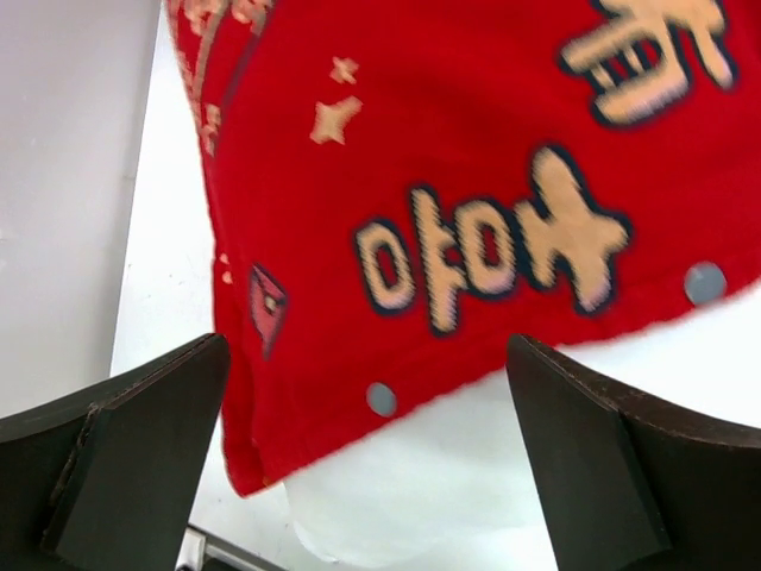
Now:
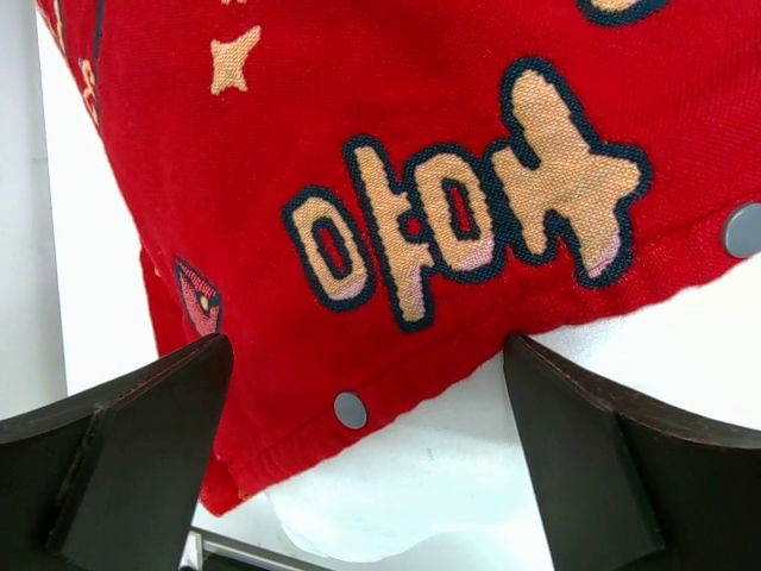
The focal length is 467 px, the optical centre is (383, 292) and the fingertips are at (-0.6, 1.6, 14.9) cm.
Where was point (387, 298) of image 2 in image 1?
[424, 308]
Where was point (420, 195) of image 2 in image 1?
[460, 232]
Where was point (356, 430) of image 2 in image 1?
[383, 416]
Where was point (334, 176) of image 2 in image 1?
[396, 212]
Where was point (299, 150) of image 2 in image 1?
[372, 189]
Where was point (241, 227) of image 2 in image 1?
[316, 243]
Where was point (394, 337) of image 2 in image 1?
[425, 339]
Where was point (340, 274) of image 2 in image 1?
[390, 286]
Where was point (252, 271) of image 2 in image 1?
[318, 279]
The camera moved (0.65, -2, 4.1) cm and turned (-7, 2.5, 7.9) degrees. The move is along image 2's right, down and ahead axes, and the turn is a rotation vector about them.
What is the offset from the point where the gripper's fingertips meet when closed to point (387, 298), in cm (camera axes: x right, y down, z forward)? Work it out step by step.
In image 1: (424, 308)
Lens distortion: small
With the camera's turn undone = (424, 308) rotated by (7, -2.5, -7.9) degrees = (402, 247)
Shift in y = 247 - 298 = -51 px
Pixels from centre = 247 - 292 = -45 px
Depth = (focal length · move down - pixels from centre · move ahead) / shift = (467 · (-2) - (-45) · 4.1) / (-51) = (-934 - (-184.5)) / (-51) = -749.5 / (-51) = 14.7 cm
Right of the camera = (x - centre x) · depth / focal length = (387 - 383) · 14.7 / 467 = 0.1 cm
Down from the camera = (y - centre y) · depth / focal length = (298 - 292) · 14.7 / 467 = 0.2 cm
Offset = (right, down, depth) - fingertips = (0.1, 0.2, 14.7) - (-0.6, 1.6, 14.9) = (0.7, -1.4, -0.2) cm
Between the fingers? maybe
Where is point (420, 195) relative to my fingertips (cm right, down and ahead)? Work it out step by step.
In image 1: (460, 232)
Lens distortion: small
With the camera's turn undone = (460, 232) rotated by (7, -2.5, -7.9) degrees = (428, 165)
Shift in y = 165 - 195 = -30 px
Pixels from centre = 165 - 292 = -127 px
Depth = (focal length · move down - pixels from centre · move ahead) / shift = (467 · (-2) - (-127) · 4.1) / (-30) = (-934 - (-520.7)) / (-30) = -413.3 / (-30) = 13.8 cm
Right of the camera = (x - centre x) · depth / focal length = (420 - 383) · 13.8 / 467 = 1.1 cm
Down from the camera = (y - centre y) · depth / focal length = (195 - 292) · 13.8 / 467 = -2.9 cm
Offset = (right, down, depth) - fingertips = (1.1, -2.9, 13.8) - (-0.6, 1.6, 14.9) = (1.7, -4.5, -1.1) cm
Between the fingers? no
